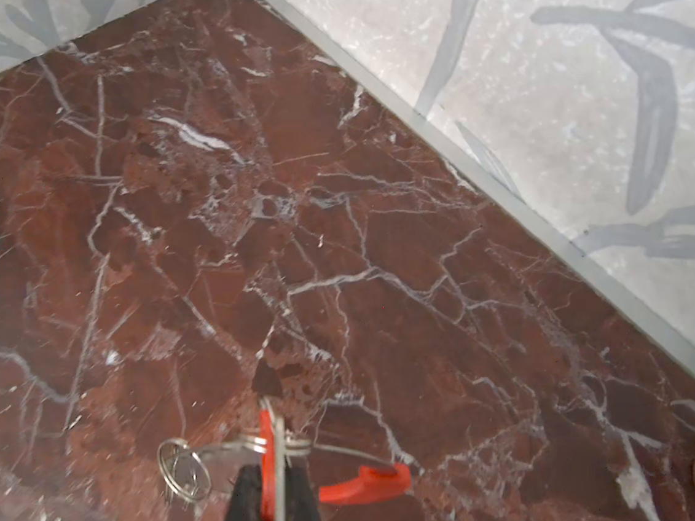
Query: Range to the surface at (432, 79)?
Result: 0.460 metres
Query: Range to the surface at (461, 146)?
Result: 0.478 metres
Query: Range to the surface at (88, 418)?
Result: 0.288 metres
